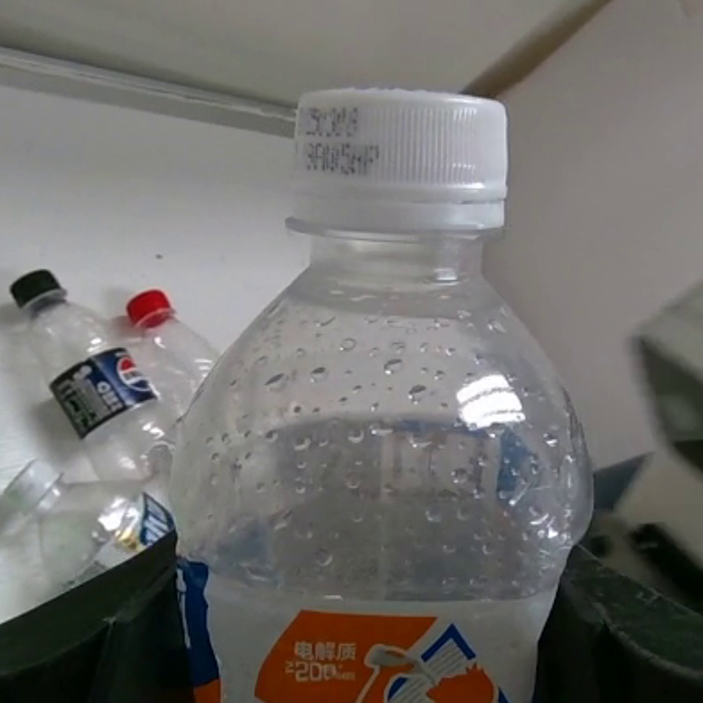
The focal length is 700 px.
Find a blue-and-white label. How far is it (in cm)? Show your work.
Position in the image: (97, 390)
Edges: (63, 409), (137, 369)
Size in pixels = sqrt((137 - 63)^2 + (409 - 369)^2) = 84 px
Actual size ≈ 5.2 cm
Distance from the camera = focal length * actual size / size in pixels = 700 * 5.2 / 84 = 43.3 cm
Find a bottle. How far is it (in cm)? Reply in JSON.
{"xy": [384, 492], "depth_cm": 8.8}
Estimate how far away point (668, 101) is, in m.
0.80
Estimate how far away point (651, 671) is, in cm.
5.9
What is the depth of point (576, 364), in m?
0.91
